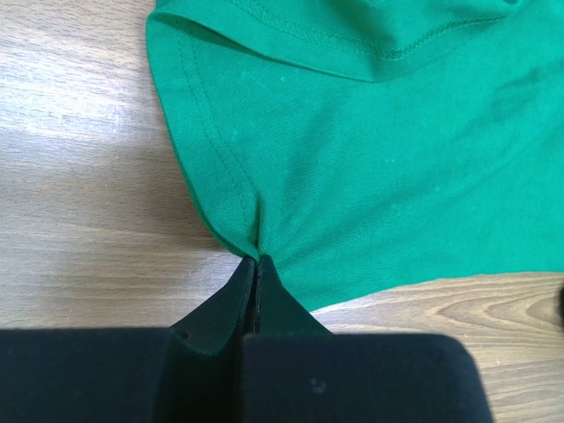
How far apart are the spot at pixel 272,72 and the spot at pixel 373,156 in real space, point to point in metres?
About 0.069 m.

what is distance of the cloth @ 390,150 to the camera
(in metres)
About 0.209 m.

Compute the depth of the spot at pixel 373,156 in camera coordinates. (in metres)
About 0.205 m.

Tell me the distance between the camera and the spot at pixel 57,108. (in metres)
About 0.155 m.

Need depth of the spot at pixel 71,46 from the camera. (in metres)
About 0.154 m.

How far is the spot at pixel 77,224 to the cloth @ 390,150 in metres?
About 0.160 m.

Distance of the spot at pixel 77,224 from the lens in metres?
About 0.164 m.

